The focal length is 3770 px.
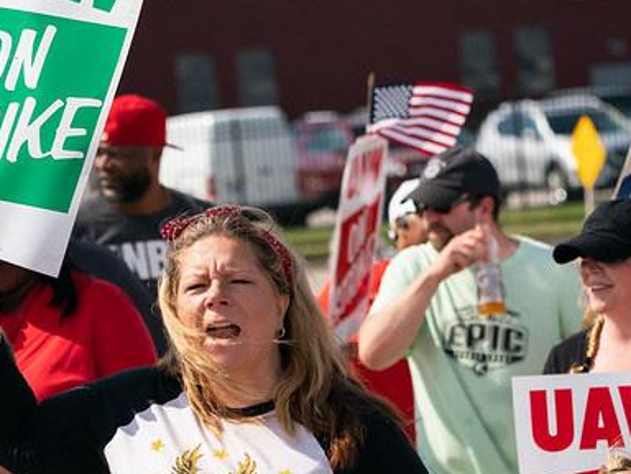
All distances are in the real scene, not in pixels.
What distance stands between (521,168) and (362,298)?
46.6m

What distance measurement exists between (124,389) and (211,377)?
31 centimetres

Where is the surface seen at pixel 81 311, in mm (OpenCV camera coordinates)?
(-640, 204, 10290)

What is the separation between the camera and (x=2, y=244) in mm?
7756

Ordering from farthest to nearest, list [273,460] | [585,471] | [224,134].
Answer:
[224,134] → [585,471] → [273,460]

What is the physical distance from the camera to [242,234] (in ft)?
25.2

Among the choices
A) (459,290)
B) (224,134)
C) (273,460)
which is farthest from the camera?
(224,134)

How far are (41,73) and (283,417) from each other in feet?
3.40

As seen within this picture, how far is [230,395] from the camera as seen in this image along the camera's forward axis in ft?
24.6

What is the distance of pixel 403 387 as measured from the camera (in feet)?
44.2

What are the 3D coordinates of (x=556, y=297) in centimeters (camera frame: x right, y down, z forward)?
(75, 19, 1171)

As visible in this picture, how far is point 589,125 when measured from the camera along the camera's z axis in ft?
75.8

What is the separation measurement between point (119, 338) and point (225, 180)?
48660 millimetres

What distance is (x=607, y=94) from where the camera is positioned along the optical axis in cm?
6772

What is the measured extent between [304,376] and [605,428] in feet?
6.00

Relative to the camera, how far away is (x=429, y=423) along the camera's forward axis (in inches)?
470

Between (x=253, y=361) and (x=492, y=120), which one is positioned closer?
(x=253, y=361)

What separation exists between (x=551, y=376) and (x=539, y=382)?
108 millimetres

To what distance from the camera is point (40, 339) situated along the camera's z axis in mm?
10186

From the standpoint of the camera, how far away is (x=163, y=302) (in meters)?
7.77

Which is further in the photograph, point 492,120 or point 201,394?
point 492,120

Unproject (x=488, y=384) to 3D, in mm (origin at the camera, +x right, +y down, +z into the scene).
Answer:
(533, 452, 11594)
